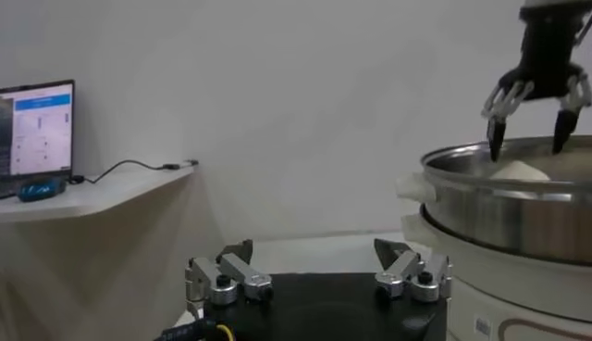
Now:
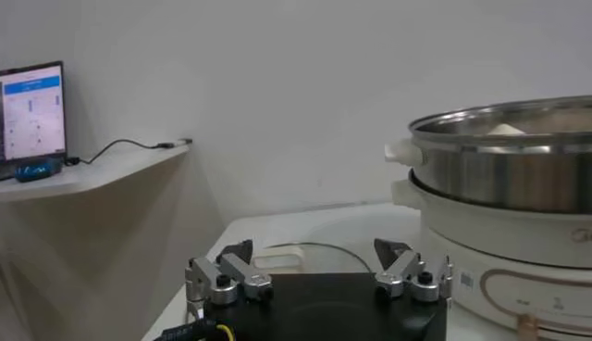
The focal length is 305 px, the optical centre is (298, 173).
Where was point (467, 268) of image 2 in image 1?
[484, 315]
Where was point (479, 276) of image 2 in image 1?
[497, 325]
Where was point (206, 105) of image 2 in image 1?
[214, 127]
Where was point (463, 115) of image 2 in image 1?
[477, 148]
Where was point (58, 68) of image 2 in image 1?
[70, 86]
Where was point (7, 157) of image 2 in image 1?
[12, 172]
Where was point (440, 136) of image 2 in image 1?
[454, 176]
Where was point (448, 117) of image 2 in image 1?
[461, 150]
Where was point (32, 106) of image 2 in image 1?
[41, 122]
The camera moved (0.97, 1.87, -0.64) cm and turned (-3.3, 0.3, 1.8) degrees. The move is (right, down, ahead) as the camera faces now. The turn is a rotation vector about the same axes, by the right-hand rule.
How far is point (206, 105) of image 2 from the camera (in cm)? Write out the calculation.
In image 1: (214, 127)
Lens distortion: small
With the camera's turn undone = (214, 127) rotated by (3.3, -0.3, -1.8) degrees = (210, 112)
Shift in y = 112 - 105 = 7 px, too small to triangulate
Estimated depth ≈ 73.7 cm
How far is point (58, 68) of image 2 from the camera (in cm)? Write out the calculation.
In image 1: (70, 86)
Lens distortion: small
With the camera's turn undone = (70, 86) rotated by (3.3, -0.3, -1.8) degrees = (60, 74)
Shift in y = 74 - 68 = 6 px, too small to triangulate
Estimated depth ≈ 74.4 cm
